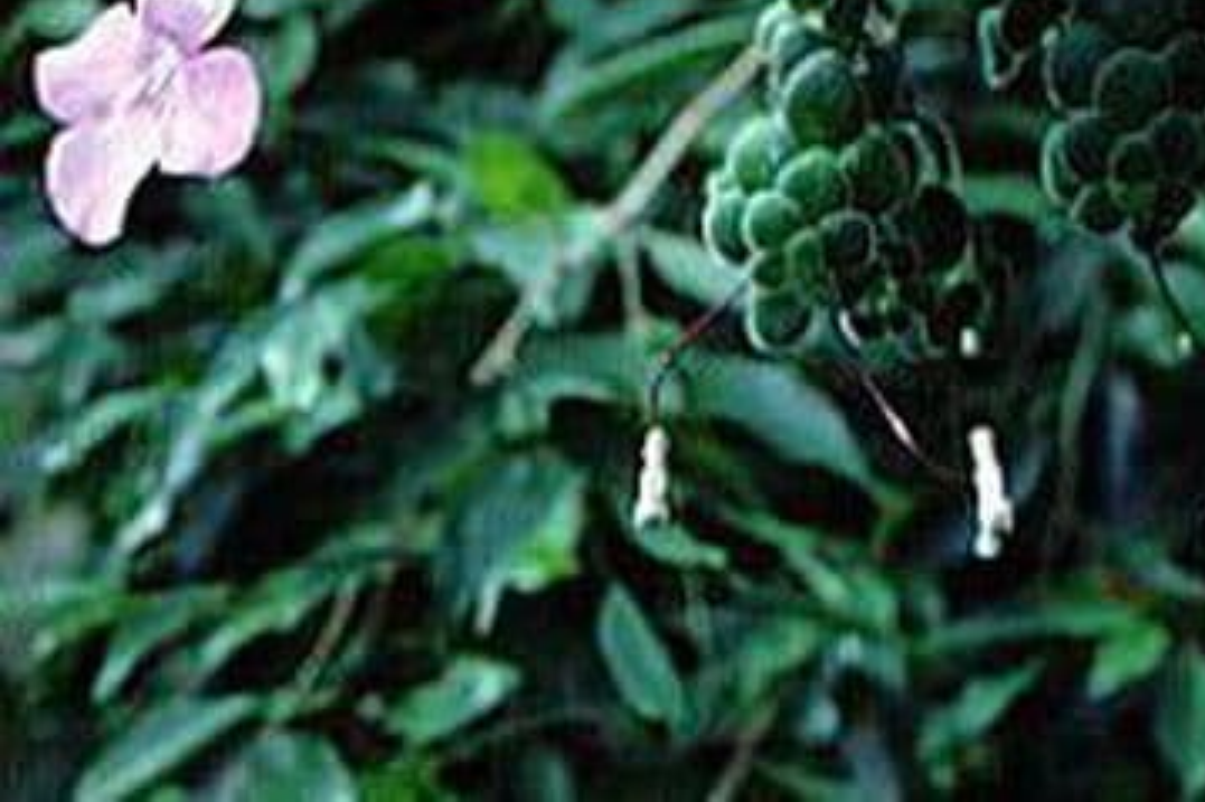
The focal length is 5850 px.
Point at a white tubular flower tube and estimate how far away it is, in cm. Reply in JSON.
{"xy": [988, 494], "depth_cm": 48.0}
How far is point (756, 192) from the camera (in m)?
0.50
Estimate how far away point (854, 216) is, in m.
0.50
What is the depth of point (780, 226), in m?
0.50
